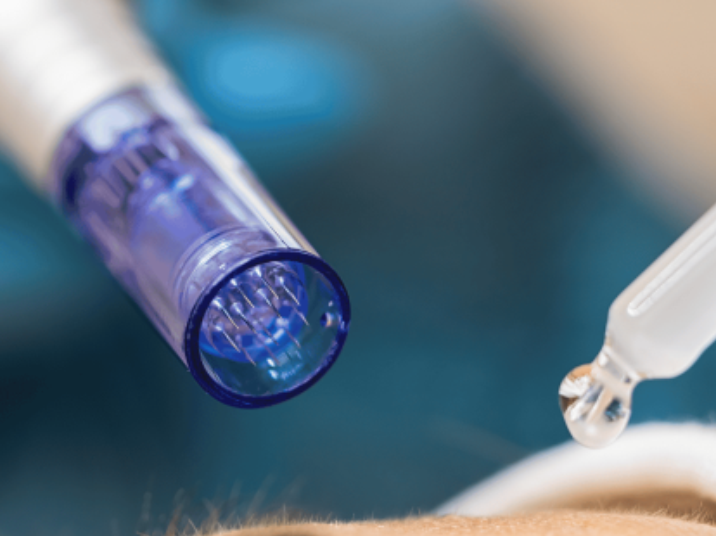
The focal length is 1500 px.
[INFO] camera-to-blue ring on pen at (x=218, y=286) distance: 0.13 m
[INFO] farther of the point at (x=597, y=405) and the point at (x=663, y=486): the point at (x=663, y=486)
[INFO] camera depth of the point at (x=71, y=153): 0.16 m
[INFO] depth at the point at (x=151, y=189): 0.15 m
[INFO] straight-line distance the blue ring on pen at (x=218, y=286) to the point at (x=71, y=153): 0.03 m
